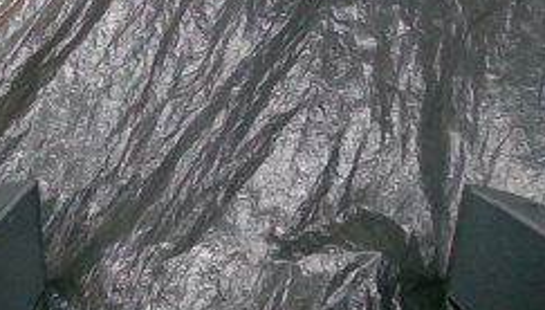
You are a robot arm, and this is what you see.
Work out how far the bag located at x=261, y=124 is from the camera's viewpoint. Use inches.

4.7 inches

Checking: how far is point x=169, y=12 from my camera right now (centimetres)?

13.4 centimetres

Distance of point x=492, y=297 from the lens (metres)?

0.085 metres

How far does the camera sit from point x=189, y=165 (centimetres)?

11.1 centimetres

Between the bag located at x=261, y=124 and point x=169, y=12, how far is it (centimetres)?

4.4 centimetres

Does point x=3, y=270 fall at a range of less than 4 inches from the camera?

yes

